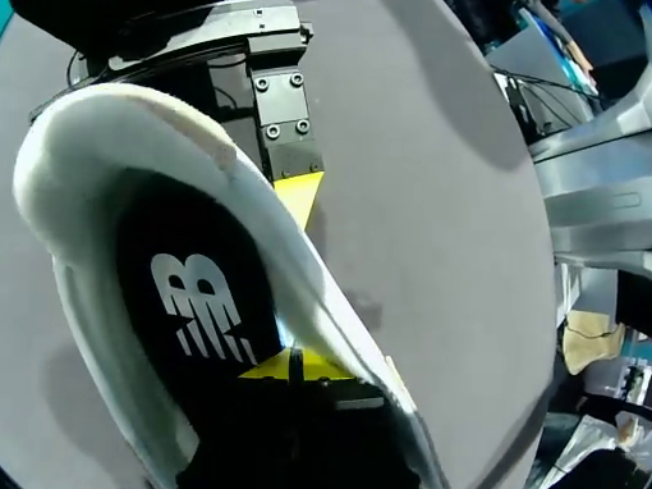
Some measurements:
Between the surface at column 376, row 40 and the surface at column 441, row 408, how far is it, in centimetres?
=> about 32.3 cm
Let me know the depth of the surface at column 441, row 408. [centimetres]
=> about 18.5 cm
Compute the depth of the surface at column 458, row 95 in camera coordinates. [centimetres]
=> about 21.0 cm
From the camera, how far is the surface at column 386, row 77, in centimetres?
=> about 18.5 cm
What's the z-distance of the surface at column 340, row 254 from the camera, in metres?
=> about 0.164 m
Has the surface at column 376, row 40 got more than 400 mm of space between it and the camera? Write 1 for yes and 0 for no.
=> 0
